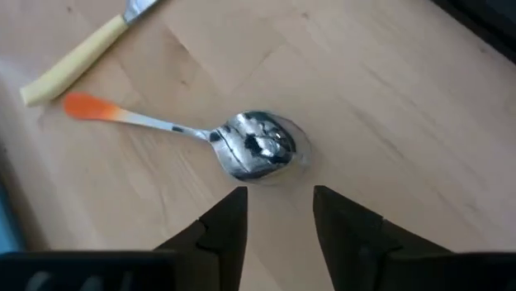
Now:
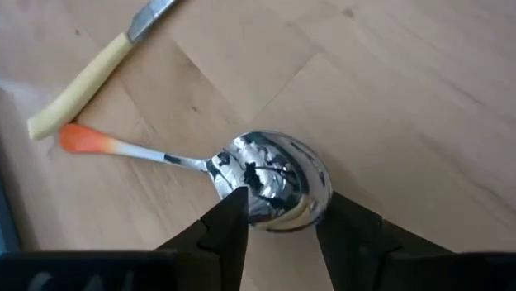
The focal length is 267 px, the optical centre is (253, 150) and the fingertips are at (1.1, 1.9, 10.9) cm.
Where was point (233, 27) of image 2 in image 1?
[217, 18]
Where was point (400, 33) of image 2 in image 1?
[341, 34]
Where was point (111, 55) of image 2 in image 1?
[107, 34]
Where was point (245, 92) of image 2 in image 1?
[226, 70]
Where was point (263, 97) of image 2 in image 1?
[240, 74]
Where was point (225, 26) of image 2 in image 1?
[211, 16]
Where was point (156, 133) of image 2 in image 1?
[148, 102]
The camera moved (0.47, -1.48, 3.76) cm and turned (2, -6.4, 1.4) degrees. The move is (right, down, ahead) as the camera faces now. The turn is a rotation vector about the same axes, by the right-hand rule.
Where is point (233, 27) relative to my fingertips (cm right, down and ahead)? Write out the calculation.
Same point in image 1: (217, 18)
Lens distortion: small
With the camera's turn undone = (217, 18) rotated by (-2, 6.4, -1.4) degrees = (244, 31)
Shift in x = 244 - 233 = 11 px
Pixels from centre = 244 - 253 = -9 px
Depth = (focal length · move right - pixels from centre · move ahead) / shift = (267 · 0.47 - (-9) · 3.76) / 11 = (125.49 - (-33.84)) / 11 = 159.33 / 11 = 14.5 cm
Right of the camera = (x - centre x) · depth / focal length = (233 - 253) · 14.5 / 267 = -1.1 cm
Down from the camera = (y - centre y) · depth / focal length = (27 - 150) · 14.5 / 267 = -6.7 cm
Offset = (right, down, depth) - fingertips = (-1.1, -6.7, 14.5) - (1.1, 1.9, 10.9) = (-2.2, -8.6, 3.6) cm
Between the fingers? no
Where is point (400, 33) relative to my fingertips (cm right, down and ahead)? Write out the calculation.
Same point in image 1: (341, 34)
Lens distortion: small
With the camera's turn undone = (341, 34) rotated by (-2, 6.4, -1.4) degrees = (371, 38)
Shift in x = 371 - 400 = -29 px
Pixels from centre = 371 - 253 = 118 px
Depth = (focal length · move right - pixels from centre · move ahead) / shift = (267 · 0.47 - 118 · 3.76) / (-29) = (125.49 - 443.68) / (-29) = -318.19 / (-29) = 11.0 cm
Right of the camera = (x - centre x) · depth / focal length = (400 - 253) · 11.0 / 267 = 6.1 cm
Down from the camera = (y - centre y) · depth / focal length = (33 - 150) · 11.0 / 267 = -4.8 cm
Offset = (right, down, depth) - fingertips = (6.1, -4.8, 11.0) - (1.1, 1.9, 10.9) = (5.0, -6.7, 0.1) cm
Between the fingers? no
